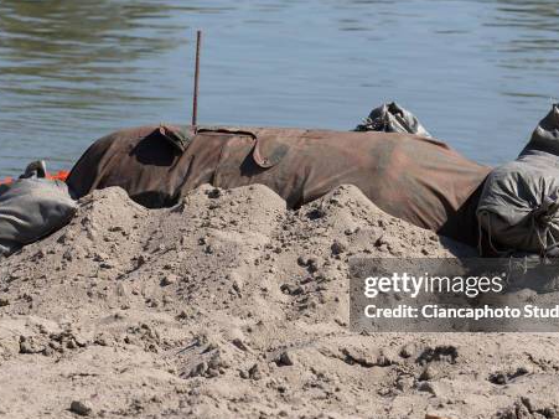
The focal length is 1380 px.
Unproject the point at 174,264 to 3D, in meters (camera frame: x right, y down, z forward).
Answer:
(-0.66, 0.34, 8.60)

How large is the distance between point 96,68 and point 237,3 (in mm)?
7121

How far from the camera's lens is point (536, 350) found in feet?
25.2

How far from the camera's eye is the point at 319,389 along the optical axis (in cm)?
706

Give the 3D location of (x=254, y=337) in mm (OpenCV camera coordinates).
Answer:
(-140, 724, 7777)

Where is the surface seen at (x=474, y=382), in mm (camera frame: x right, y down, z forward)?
(1018, 905, 7205)

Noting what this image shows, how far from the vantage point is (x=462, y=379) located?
23.8 feet

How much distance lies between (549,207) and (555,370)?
1290 millimetres

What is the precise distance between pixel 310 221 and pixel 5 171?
7340mm

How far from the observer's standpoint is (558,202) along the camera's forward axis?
8420 mm

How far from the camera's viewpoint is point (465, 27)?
2473 centimetres

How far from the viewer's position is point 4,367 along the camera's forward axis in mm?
7185

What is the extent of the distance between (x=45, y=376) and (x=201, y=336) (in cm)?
100

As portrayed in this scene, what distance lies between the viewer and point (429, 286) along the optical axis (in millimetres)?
8444

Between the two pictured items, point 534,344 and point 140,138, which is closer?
point 534,344

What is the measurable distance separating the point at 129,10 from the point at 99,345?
1954cm

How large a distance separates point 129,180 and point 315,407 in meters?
3.18

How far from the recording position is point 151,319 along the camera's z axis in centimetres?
800

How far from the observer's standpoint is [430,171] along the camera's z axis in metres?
9.01
